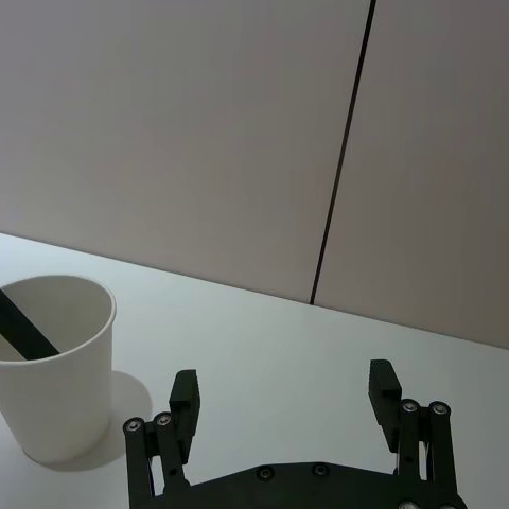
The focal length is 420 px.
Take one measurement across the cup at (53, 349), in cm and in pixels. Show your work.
True span ~ 13.1 cm
Endpoints: (13, 283), (104, 432)
Apparent span = sqrt((104 - 13)**2 + (432 - 283)**2) = 175 px
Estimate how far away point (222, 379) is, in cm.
39.4
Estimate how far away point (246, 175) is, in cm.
43.4
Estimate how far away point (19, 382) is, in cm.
24.1
